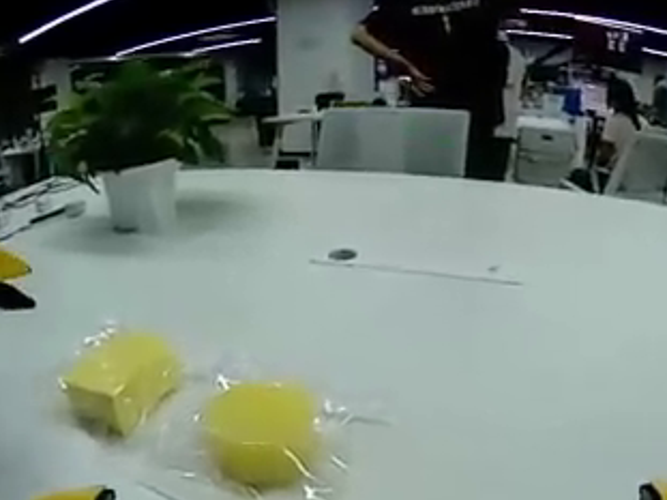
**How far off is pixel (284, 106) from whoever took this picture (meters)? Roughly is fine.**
5.23 meters

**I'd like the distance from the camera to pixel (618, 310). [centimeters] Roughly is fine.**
45 centimeters

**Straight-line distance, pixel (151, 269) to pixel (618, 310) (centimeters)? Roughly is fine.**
63 centimeters

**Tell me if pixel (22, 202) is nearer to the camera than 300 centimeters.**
Yes

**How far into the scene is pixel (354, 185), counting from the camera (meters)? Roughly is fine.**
1.03 meters

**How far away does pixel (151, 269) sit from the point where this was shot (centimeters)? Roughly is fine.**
63 centimeters

